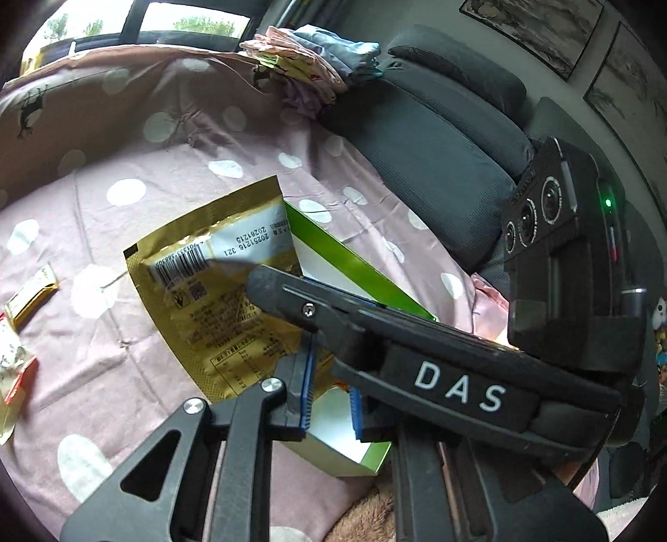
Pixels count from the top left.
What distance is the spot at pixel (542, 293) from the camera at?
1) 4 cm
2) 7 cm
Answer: 2
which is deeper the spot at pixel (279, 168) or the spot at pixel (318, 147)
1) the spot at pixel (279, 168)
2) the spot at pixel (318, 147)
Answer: 2
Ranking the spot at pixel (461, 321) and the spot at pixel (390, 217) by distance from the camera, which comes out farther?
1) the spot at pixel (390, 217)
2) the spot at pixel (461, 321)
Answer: 1
